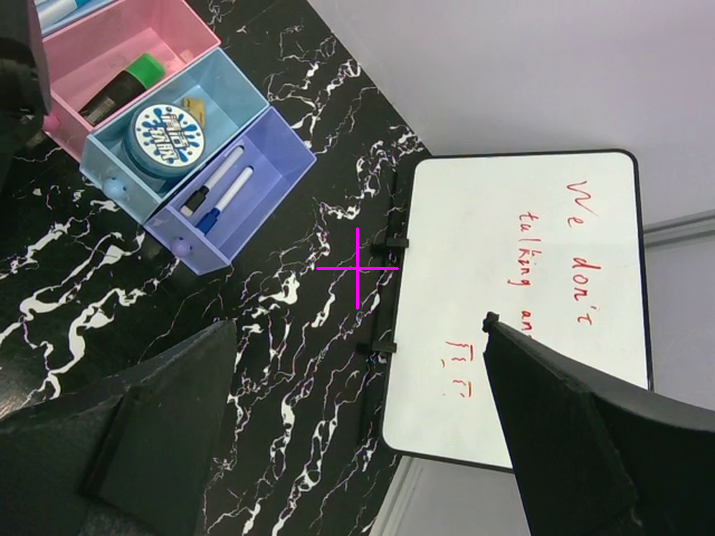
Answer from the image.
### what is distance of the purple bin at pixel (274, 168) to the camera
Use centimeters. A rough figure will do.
53 cm.

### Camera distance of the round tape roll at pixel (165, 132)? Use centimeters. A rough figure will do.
39 cm.

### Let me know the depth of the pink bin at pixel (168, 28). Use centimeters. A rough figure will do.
45 cm.

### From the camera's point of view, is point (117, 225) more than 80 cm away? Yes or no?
No.

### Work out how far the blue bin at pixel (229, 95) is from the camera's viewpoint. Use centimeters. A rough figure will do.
48 cm.

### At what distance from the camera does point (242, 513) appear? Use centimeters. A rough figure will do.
44 cm.

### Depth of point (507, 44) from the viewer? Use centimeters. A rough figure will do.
54 cm.

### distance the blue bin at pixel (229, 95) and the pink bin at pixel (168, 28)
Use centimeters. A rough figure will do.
9 cm.

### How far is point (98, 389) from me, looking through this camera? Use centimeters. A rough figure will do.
9 cm.

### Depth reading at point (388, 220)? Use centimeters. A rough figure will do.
64 cm.

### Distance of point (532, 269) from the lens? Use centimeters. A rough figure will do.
55 cm.

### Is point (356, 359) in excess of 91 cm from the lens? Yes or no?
No.

